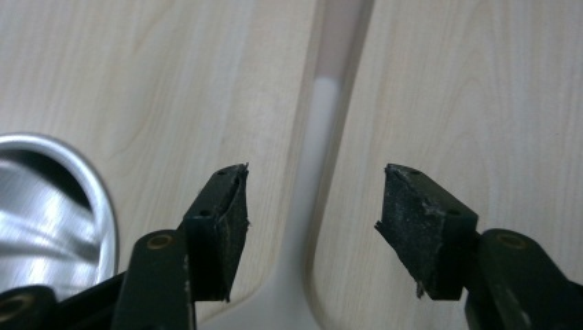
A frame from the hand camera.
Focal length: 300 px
**The spot at pixel [543, 44] and the spot at pixel [451, 110]: distance in inches? Digits only.**
2.3

**From this vantage point, how far off is the spot at pixel [264, 171] in inches? Digits only.**
6.6

**Is the separation between the spot at pixel [426, 184] and the camera under 1.4 inches? Yes or no?**
no

**Estimate the distance that separates the spot at pixel [426, 184] and the spot at pixel [74, 106]. In inches, please. Digits only.**
8.2

